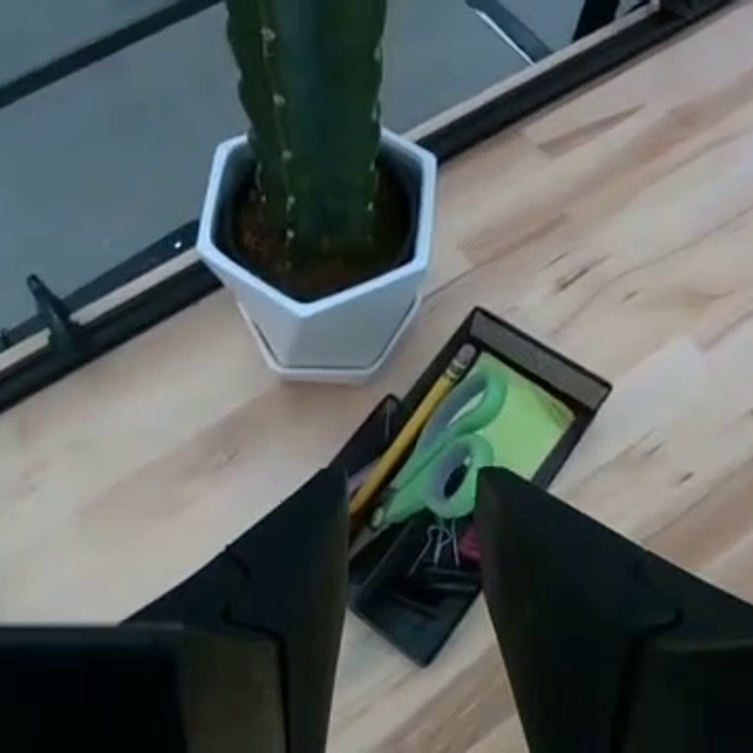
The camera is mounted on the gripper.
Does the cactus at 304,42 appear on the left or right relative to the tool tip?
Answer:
Left.
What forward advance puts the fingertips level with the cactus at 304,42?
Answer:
~7.9 in.
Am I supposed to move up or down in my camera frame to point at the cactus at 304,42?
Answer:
Up.
